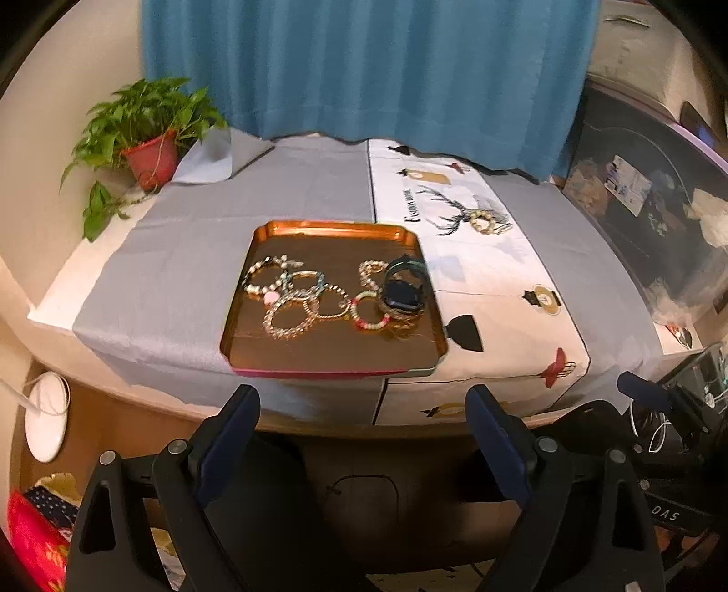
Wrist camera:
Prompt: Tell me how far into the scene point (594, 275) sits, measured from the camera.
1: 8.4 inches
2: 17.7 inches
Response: 2

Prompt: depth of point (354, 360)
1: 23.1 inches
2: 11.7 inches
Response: 2

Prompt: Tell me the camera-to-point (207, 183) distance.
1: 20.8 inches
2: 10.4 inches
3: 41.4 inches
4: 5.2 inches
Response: 1

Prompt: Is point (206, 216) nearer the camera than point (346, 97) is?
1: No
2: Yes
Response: 2

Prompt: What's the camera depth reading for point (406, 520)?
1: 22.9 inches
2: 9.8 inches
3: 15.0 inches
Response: 1

